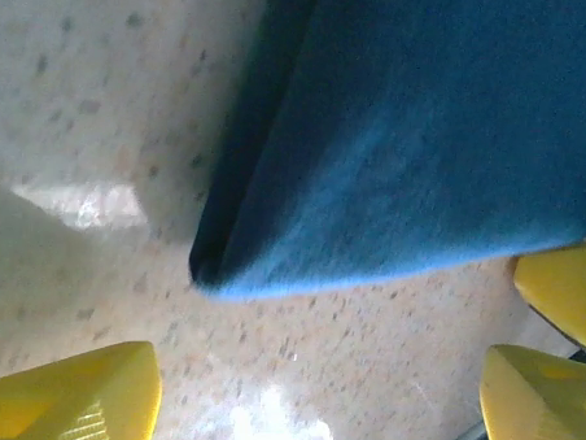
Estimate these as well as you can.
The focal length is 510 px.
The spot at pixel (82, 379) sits 7.8 cm from the camera.
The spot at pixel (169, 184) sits 9.7 cm from the camera.
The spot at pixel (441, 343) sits 25.5 cm from the camera.
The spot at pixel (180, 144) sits 9.3 cm from the camera.
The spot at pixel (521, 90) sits 12.7 cm from the camera.
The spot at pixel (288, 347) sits 16.0 cm from the camera.
